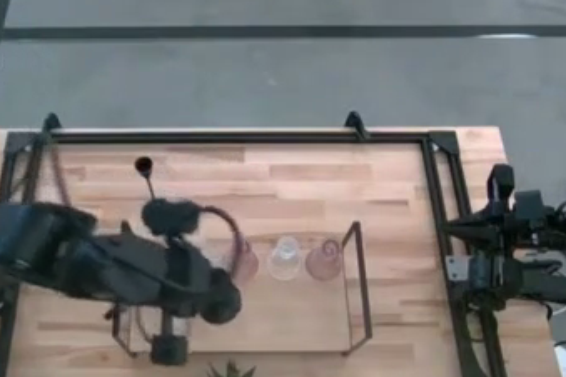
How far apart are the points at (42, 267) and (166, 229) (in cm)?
15.3
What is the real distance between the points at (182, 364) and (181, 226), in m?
0.15
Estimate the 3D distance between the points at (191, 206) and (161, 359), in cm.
17.1
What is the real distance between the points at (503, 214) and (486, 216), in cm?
2.3
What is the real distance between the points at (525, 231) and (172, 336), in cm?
48.4
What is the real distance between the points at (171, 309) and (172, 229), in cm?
9.0
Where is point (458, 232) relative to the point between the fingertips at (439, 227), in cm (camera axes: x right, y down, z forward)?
1.9, 0.7, -1.9
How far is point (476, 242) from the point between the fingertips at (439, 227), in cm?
5.5
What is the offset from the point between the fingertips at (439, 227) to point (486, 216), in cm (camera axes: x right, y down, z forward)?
5.4, -1.7, -3.1
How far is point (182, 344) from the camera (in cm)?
56.9
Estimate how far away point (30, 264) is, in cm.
50.6
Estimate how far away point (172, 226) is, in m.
0.60
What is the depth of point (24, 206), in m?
0.52
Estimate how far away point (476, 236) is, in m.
0.75
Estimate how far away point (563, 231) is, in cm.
71.4
